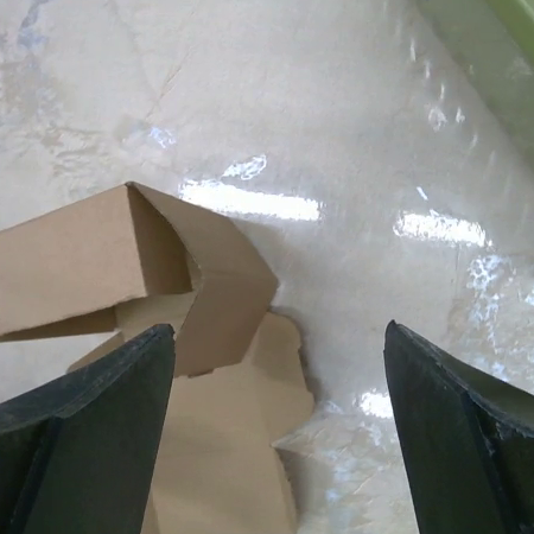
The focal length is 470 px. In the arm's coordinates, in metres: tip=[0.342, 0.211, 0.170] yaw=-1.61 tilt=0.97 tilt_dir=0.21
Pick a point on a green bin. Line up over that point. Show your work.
Green bin: at (526, 86)
Going straight down, the gripper lands at: (363, 317)
Offset right in the picture: about 0.096 m
Offset up in the picture: about 0.133 m
Picture right, in the arm's axes = (cos(yaw), sin(yaw)) = (cos(-1.61), sin(-1.61)) = (-0.039, -0.999)
Picture up, in the arm's axes = (-sin(yaw), cos(yaw)) = (0.999, -0.039)
Move = offset right * picture right + offset up * picture up = 0.096 * (-0.039, -0.999) + 0.133 * (0.999, -0.039) = (0.129, -0.101) m
New position = tip + move = (0.342, 0.211) + (0.129, -0.101) = (0.471, 0.110) m
Length of the move = sqrt(0.129^2 + (-0.101)^2) = 0.164 m
Lined up before moving (within 0.02 m)? 0.164 >= 0.02, so no
